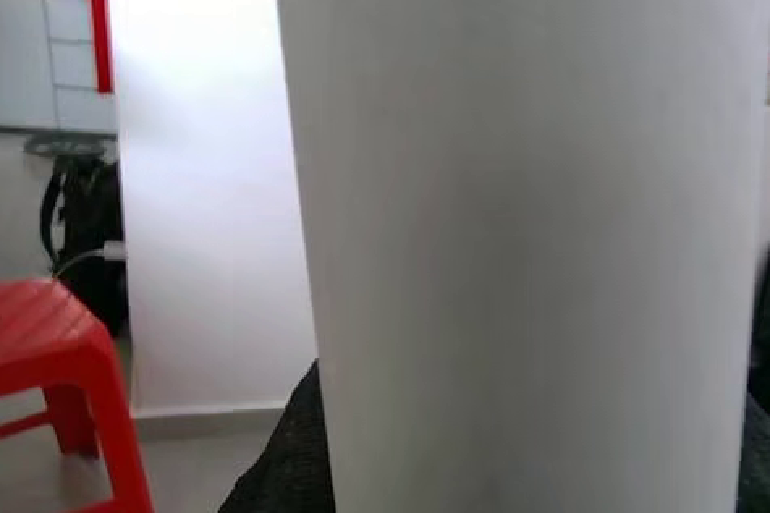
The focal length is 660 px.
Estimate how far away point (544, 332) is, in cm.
5.6
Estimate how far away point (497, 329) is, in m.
0.056
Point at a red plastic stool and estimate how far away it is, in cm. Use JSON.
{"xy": [20, 330], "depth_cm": 87.4}
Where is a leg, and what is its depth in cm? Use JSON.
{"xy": [529, 332], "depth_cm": 5.6}
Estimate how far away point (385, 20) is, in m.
0.054
